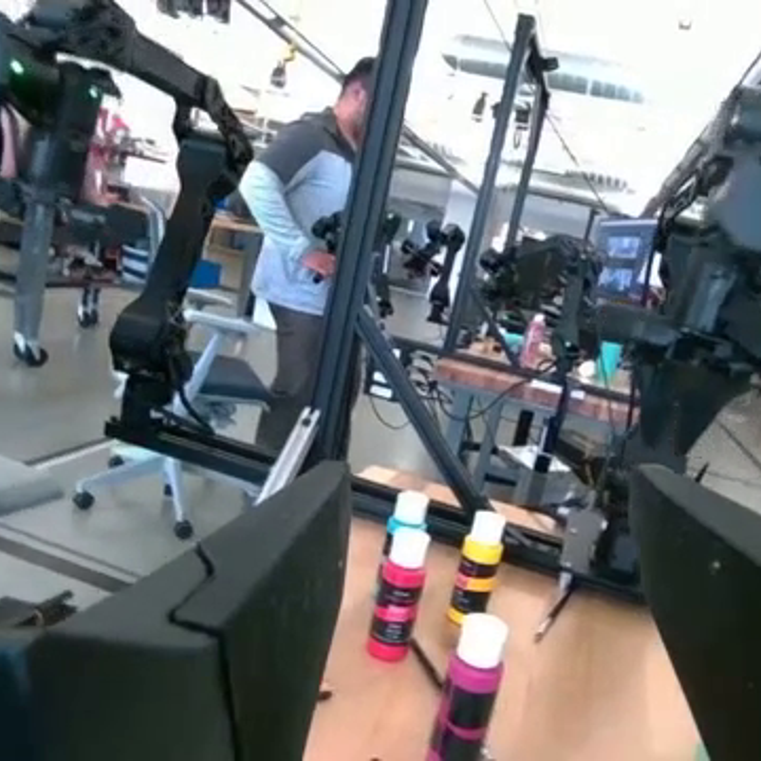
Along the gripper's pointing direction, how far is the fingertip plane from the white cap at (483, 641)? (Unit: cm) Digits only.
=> 23.1
